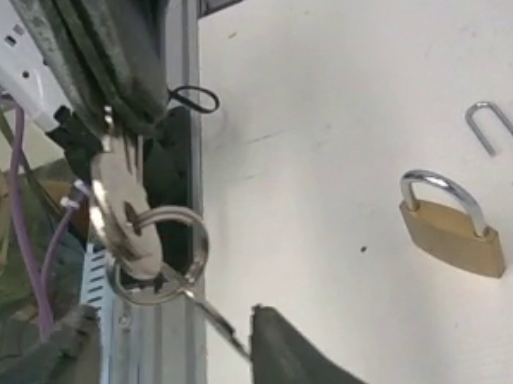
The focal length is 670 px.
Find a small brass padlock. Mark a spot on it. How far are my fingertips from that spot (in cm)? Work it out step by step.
Where the fingertips would meet: pixel (176, 318), depth ≈ 14.9 cm
Small brass padlock: pixel (453, 235), depth ≈ 43.1 cm
Forward = object depth - fingertip depth = 43.1 - 14.9 = 28.2 cm
Right of the fingertips ≈ 17.6 cm
Down from the fingertips ≈ -2.0 cm
Straight-line distance = √(forward² + right² + down²) = √(28.2² + 17.6² + (-2.0)²) = 33.3 cm
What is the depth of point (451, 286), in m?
0.462
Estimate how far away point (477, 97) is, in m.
0.531
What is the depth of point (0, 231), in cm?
103.0
